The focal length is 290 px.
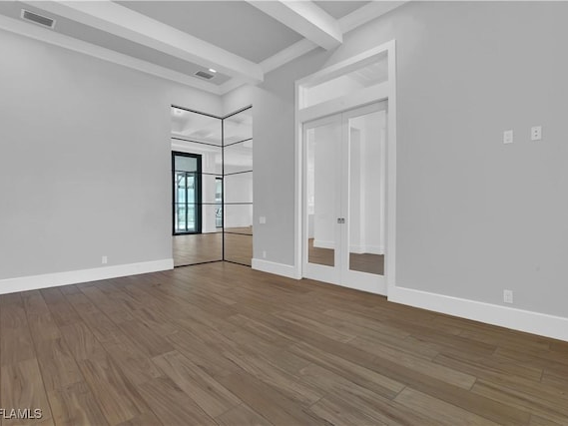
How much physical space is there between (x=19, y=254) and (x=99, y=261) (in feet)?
3.03

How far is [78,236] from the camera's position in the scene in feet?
14.3

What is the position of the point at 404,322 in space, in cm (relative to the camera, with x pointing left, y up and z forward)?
(-117, -106, 273)

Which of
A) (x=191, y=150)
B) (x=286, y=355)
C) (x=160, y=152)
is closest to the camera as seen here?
(x=286, y=355)

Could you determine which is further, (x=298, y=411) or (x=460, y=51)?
(x=460, y=51)

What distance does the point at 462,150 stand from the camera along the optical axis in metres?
2.83

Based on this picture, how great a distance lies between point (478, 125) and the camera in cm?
273

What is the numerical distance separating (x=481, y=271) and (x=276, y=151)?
3376 mm

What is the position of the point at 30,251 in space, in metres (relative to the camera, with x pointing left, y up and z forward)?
(3.44, -0.53, 4.00)

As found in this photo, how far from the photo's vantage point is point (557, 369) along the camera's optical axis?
6.25ft

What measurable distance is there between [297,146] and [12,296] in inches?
168

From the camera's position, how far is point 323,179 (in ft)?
14.2

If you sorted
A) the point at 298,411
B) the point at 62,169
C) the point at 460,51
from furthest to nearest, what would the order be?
the point at 62,169
the point at 460,51
the point at 298,411

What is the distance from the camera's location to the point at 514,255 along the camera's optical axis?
254 cm

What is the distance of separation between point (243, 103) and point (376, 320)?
453 cm

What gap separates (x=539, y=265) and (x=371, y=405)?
2.02m

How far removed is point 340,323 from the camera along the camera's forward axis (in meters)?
2.73

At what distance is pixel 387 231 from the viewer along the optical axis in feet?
11.2

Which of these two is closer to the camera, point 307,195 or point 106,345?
point 106,345

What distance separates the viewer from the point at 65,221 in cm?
426

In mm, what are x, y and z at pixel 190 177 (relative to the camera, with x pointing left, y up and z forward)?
(3316, 1278, 10263)

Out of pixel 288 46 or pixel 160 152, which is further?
pixel 160 152

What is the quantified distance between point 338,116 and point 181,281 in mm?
3372
